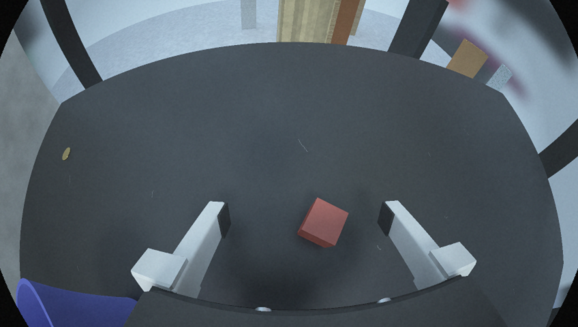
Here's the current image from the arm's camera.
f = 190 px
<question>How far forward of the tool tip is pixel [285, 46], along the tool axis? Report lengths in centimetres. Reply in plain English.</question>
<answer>Still 20.8 cm.</answer>
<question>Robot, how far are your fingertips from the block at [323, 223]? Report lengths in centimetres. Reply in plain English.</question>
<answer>The fingertips are 1.4 cm from the block at [323, 223].</answer>
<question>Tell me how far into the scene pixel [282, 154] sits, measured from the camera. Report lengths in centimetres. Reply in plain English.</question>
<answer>Maybe 16.8 cm.</answer>
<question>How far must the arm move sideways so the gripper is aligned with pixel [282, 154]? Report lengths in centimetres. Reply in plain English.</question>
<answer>Should be 1.7 cm left.</answer>
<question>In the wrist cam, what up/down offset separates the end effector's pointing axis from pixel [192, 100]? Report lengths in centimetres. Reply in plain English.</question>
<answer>Move 7.4 cm up.</answer>
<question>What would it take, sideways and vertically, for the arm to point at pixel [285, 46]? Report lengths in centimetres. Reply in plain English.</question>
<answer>1.9 cm left and 15.7 cm up to line up with pixel [285, 46].</answer>
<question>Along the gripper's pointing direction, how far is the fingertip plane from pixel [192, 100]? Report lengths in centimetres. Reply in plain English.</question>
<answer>10.5 cm ahead.</answer>
